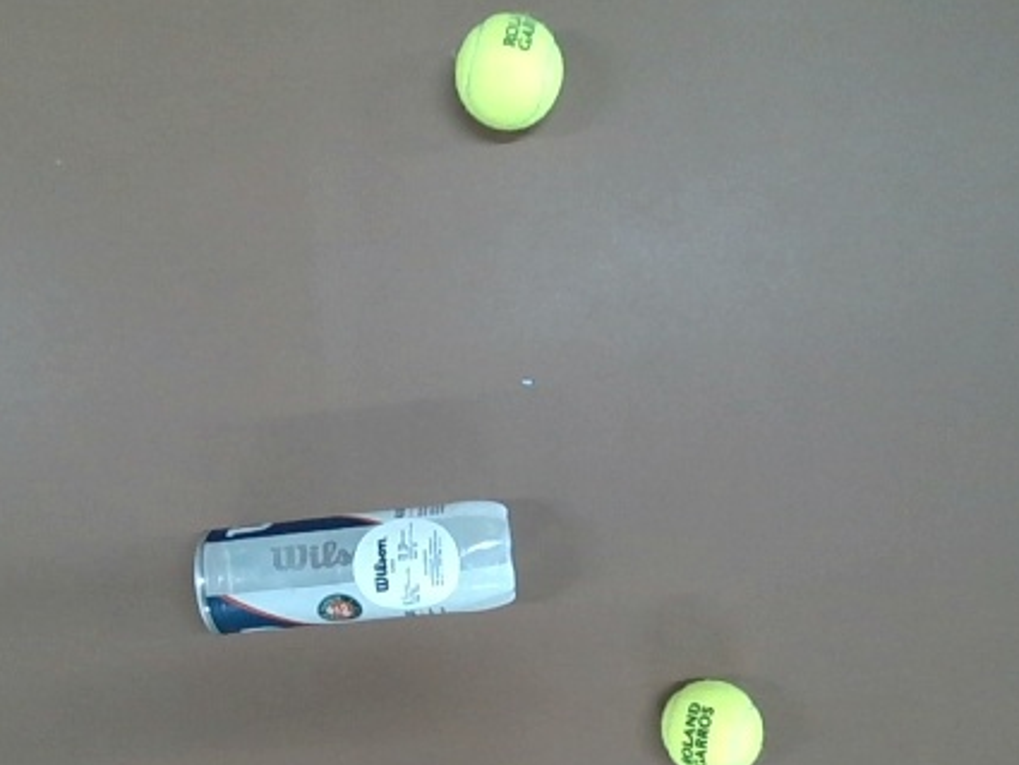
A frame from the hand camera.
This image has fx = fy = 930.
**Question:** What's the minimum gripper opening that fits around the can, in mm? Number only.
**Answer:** 73

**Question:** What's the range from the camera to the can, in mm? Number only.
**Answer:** 613

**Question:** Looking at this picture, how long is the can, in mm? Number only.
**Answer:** 214

